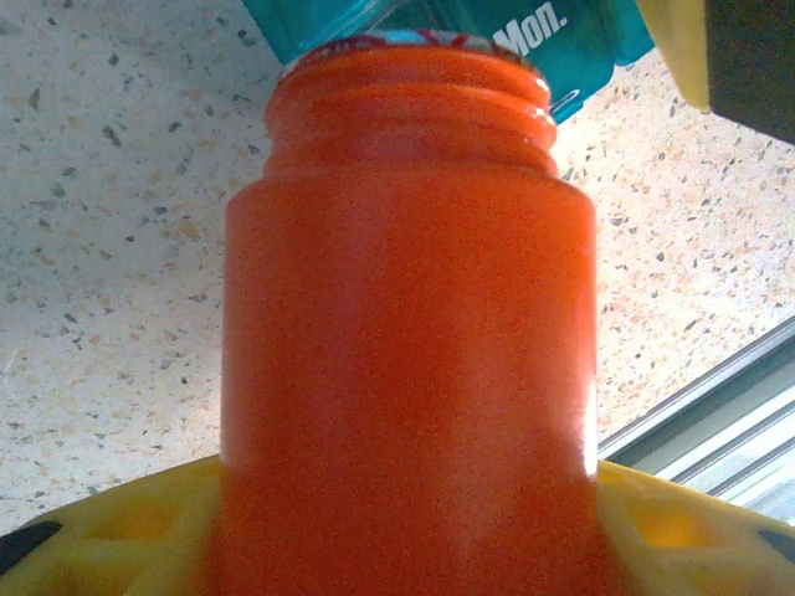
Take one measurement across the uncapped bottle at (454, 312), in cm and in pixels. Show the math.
Actual size ≈ 4.8 cm
Endpoints: (224, 312), (594, 312)
Size in pixels = 594 - 224 = 370 px
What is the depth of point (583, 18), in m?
0.095
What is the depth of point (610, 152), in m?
0.137
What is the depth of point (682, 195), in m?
0.151
